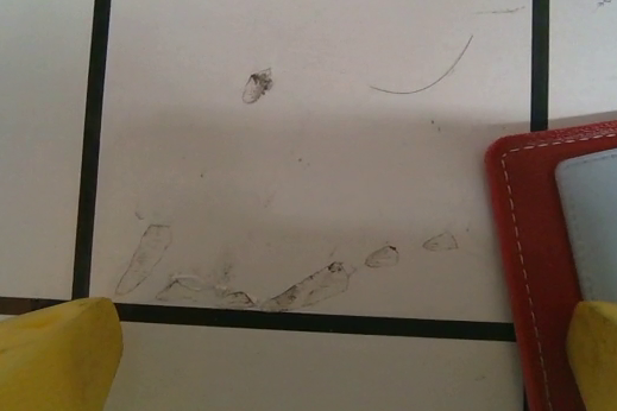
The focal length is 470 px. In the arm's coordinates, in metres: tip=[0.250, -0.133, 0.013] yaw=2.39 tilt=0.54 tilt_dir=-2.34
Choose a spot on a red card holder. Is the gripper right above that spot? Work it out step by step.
Red card holder: at (521, 162)
Going straight down, the gripper lands at: (344, 312)
Gap right in the picture: about 0.036 m
Gap up in the picture: about 0.033 m
Picture right, in the arm's axes = (cos(yaw), sin(yaw)) = (cos(2.39), sin(2.39)) = (-0.731, 0.683)
Picture up, in the arm's axes = (-sin(yaw), cos(yaw)) = (-0.683, -0.731)
Move = gap right * picture right + gap up * picture up = 0.036 * (-0.731, 0.683) + 0.033 * (-0.683, -0.731) = (-0.049, 0.000) m
Goal = tip + move = (0.250, -0.133) + (-0.049, 0.000) = (0.201, -0.133) m
Length of the move = sqrt((-0.049)^2 + 0.000^2) = 0.049 m
Lined up (within 0.02 m)? 0.049 >= 0.02, so no
